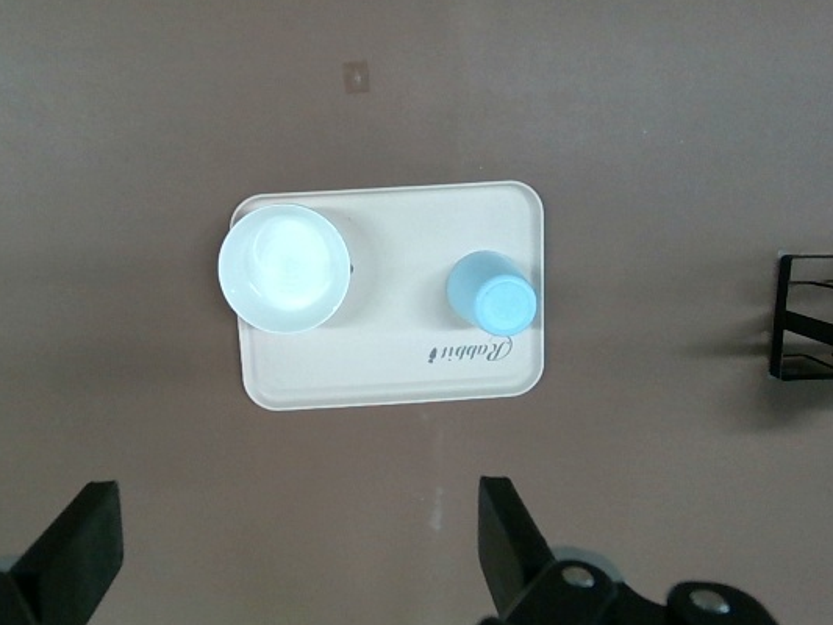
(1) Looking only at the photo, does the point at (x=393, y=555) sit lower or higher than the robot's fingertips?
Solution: Lower.
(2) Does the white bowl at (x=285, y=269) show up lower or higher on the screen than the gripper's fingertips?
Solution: Higher.
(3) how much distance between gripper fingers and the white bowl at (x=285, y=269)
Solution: 0.425 metres.
